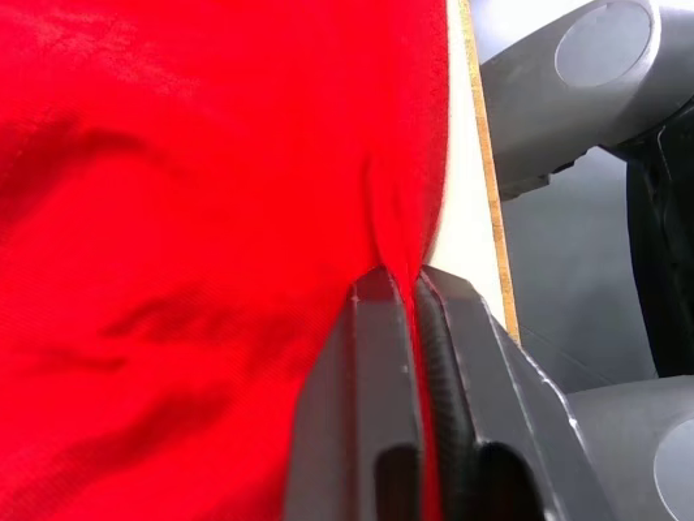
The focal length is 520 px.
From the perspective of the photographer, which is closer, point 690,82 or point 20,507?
point 20,507

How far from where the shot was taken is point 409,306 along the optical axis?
8.4 cm

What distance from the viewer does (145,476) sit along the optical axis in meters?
0.09

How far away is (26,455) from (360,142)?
0.273 feet

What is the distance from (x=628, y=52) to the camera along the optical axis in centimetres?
27.3

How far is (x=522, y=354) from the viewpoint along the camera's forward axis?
0.07 meters

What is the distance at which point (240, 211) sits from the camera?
0.349 feet

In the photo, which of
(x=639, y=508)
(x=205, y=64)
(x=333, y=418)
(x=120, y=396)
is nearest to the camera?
(x=333, y=418)

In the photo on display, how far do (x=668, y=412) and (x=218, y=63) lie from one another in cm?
25.4

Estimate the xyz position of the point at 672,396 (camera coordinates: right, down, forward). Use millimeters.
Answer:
(160, 67, 252)

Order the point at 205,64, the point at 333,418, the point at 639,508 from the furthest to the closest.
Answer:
the point at 639,508 → the point at 205,64 → the point at 333,418

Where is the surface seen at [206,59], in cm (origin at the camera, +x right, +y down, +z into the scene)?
(-3.5, -4.9, 12.4)

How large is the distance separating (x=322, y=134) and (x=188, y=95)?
34mm

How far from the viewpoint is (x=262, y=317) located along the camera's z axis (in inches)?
3.84

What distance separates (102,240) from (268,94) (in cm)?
4.9

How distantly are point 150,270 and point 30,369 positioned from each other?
2.8 cm

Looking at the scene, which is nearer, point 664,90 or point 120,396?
point 120,396

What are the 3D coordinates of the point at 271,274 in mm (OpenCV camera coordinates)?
(-15, 3, 101)

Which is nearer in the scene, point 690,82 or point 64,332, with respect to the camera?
point 64,332

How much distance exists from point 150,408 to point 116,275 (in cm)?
2.7

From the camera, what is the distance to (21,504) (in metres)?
0.08

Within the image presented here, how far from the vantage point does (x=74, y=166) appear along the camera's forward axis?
0.11 metres

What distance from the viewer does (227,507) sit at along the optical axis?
84mm
